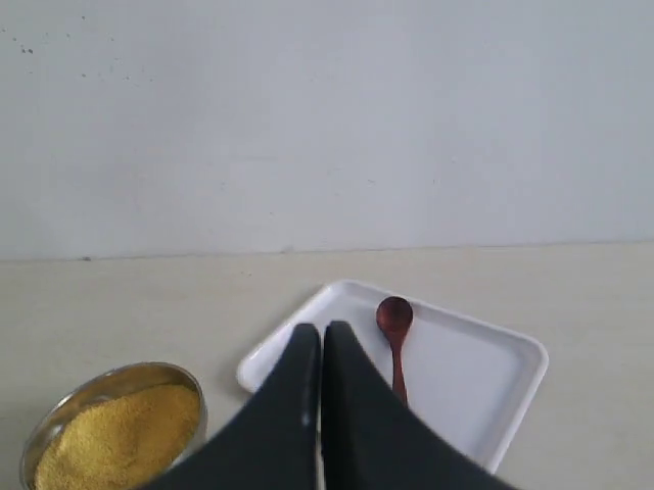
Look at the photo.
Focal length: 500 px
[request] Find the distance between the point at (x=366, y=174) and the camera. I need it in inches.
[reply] It's about 25.4 inches away.
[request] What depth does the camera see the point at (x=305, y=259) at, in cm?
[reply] The point at (x=305, y=259) sits about 70.8 centimeters away.
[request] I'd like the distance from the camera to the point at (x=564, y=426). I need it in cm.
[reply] Roughly 42.1 centimeters.
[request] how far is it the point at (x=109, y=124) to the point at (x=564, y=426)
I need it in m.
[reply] About 0.620 meters, straight-line.
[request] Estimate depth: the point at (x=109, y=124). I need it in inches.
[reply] 26.4 inches, roughly.
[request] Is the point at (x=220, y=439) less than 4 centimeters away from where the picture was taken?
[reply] no
